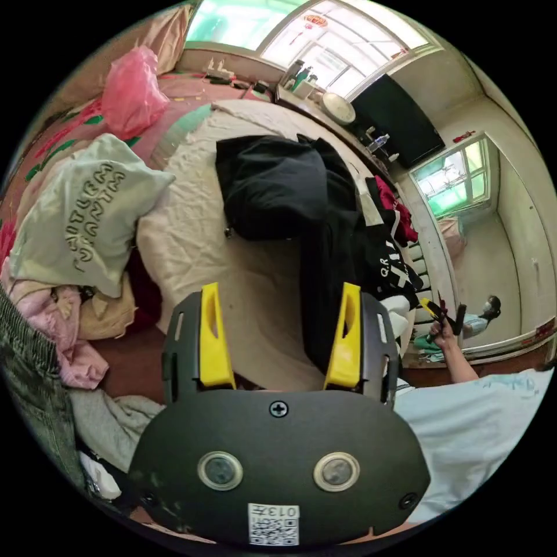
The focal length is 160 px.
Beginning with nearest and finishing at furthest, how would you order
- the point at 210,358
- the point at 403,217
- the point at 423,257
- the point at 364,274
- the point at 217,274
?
the point at 210,358
the point at 217,274
the point at 364,274
the point at 403,217
the point at 423,257

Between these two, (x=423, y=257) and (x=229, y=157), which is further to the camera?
(x=423, y=257)

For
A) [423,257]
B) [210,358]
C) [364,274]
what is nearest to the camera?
[210,358]

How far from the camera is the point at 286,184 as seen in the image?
8.02 inches

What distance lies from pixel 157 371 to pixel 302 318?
0.269 m

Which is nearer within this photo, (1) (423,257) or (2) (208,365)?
(2) (208,365)

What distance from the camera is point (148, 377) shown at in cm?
19.1

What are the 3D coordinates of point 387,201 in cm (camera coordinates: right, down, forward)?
(47.5, -36.3, 58.3)

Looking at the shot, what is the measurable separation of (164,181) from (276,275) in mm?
237

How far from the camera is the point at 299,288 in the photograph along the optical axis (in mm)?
294

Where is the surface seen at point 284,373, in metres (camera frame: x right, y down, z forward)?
(0.004, 0.146, 0.238)

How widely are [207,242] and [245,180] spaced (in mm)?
117

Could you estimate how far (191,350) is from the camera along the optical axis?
0.069m

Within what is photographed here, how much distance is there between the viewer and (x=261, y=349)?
0.759ft

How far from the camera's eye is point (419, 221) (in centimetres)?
101.6

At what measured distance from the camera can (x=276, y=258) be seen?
0.935ft

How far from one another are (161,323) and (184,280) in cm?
9.1

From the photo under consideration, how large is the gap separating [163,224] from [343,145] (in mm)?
1094

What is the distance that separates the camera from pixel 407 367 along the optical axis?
986 mm

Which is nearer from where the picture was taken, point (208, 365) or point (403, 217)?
point (208, 365)

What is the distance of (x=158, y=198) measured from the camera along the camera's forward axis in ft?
0.598

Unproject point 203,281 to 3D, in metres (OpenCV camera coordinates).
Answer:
(-0.107, -0.001, 0.212)

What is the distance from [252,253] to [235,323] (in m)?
0.114
